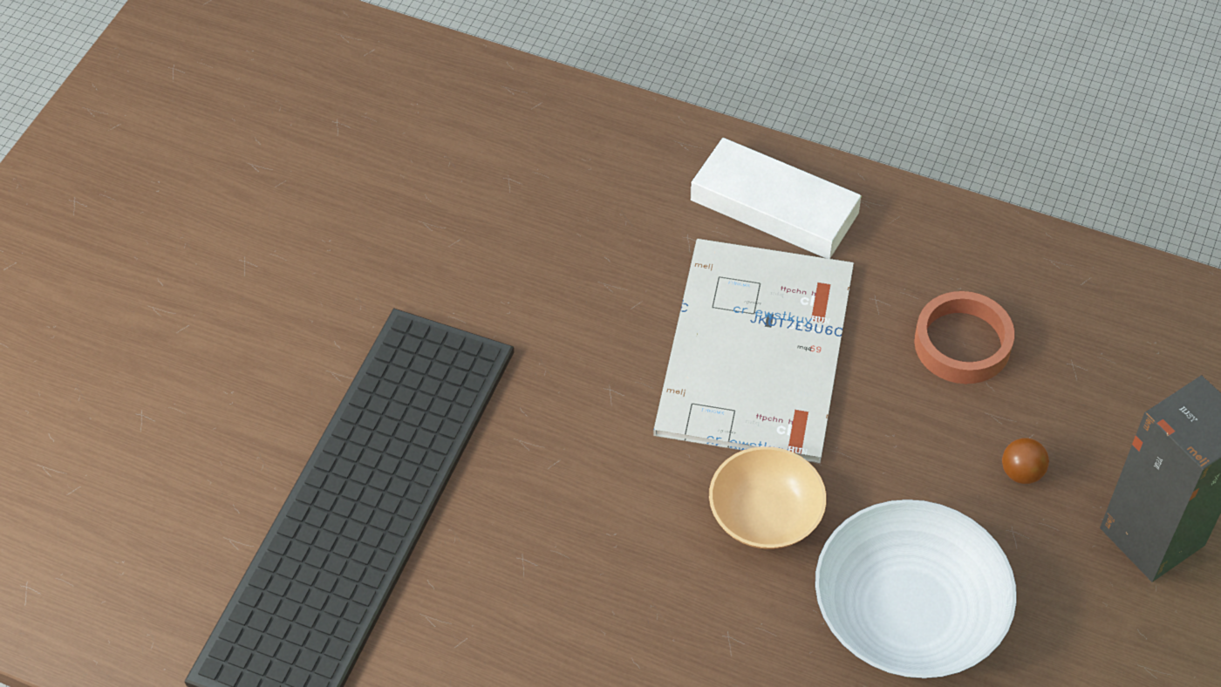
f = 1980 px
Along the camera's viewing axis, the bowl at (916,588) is 1.8 metres out.
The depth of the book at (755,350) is 1.9 metres.
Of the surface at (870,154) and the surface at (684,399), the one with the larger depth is the surface at (870,154).
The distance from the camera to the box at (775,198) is 2.0 metres.
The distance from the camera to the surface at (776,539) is 1.8 metres.
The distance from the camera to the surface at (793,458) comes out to 1.8 metres.
